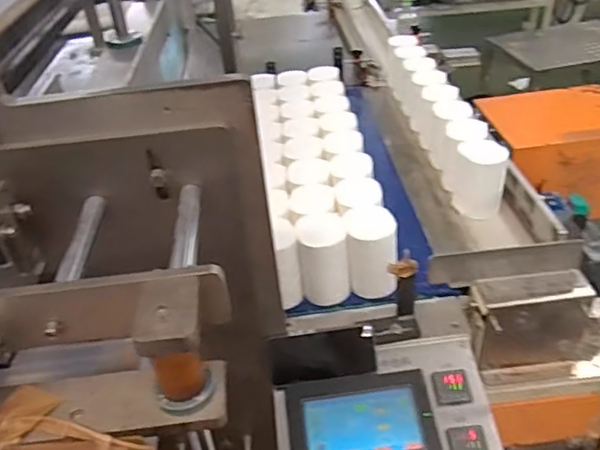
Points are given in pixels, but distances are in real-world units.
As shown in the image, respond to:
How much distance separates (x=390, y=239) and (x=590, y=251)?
17.03 inches

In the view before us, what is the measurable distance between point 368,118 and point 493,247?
67.1cm

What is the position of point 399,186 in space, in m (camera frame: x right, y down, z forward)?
(0.219, -0.084, 1.250)

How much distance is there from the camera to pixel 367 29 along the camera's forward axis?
2137 millimetres

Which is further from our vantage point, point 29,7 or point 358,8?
point 358,8

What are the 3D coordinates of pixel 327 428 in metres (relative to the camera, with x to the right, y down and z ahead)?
(0.039, 0.288, 0.799)

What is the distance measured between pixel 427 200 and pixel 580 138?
34.6cm

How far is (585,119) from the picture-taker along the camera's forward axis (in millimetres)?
1334

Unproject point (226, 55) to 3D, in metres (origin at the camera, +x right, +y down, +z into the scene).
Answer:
(-0.234, -0.542, 1.803)

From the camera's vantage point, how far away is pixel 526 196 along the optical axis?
3.594 ft

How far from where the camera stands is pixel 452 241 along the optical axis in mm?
1043

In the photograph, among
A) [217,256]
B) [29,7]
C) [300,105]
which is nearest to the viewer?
[217,256]

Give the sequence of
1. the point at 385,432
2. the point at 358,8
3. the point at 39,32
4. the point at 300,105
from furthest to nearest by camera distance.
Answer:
the point at 358,8, the point at 300,105, the point at 39,32, the point at 385,432

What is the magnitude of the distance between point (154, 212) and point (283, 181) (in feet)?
1.373

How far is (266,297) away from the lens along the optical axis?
809 mm

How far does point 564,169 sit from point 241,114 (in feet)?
2.859

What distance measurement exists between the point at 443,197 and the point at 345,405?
54.7cm

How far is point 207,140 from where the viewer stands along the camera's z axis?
25.73 inches

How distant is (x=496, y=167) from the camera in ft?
3.467

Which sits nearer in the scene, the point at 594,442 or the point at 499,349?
the point at 499,349

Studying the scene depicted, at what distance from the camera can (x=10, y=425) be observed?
0.488 metres

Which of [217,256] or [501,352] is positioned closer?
[217,256]

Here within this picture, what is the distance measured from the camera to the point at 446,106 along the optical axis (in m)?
1.221
